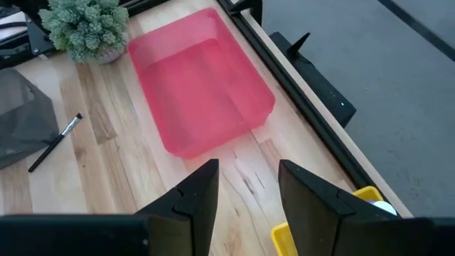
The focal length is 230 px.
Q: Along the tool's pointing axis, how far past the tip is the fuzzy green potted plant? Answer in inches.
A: 13.6 inches
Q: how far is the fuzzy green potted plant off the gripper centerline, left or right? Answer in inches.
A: 10.4 inches to the left
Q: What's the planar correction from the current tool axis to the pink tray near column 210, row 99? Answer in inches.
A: 1.8 inches to the left and 1.9 inches down
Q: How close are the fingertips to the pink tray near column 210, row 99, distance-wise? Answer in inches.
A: 13.8 inches
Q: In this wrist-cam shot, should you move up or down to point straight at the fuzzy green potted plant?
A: up
